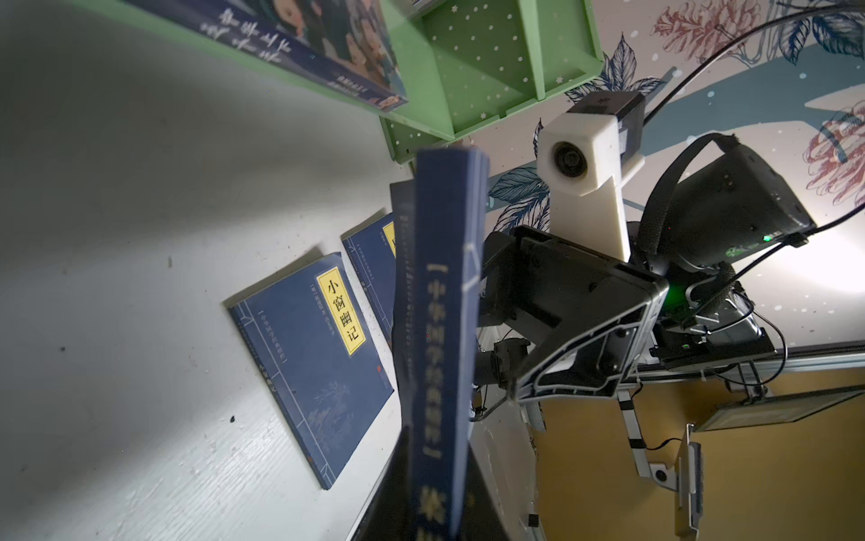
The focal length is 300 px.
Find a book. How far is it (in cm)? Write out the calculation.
Pixel: (302, 325)
Edge pixels: (282, 278), (359, 441)
Size in pixels = √((359 − 282)² + (441 − 278)²) = 180 px
Actual size ≈ 18.2 cm
Distance from the camera = focal length × actual size / size in pixels = 300 × 18.2 / 180 = 30.3 cm
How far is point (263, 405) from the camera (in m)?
0.257
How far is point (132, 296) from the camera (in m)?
0.197
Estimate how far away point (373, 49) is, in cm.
24.9
